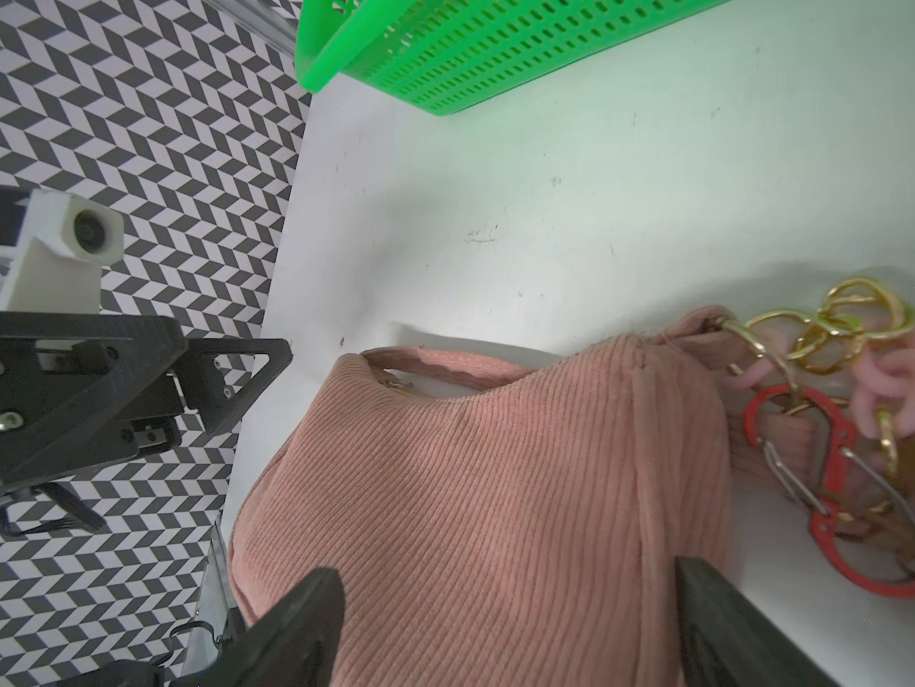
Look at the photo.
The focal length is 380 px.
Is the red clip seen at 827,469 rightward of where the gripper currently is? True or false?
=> True.
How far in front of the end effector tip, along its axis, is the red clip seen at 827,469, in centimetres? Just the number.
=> 1.8
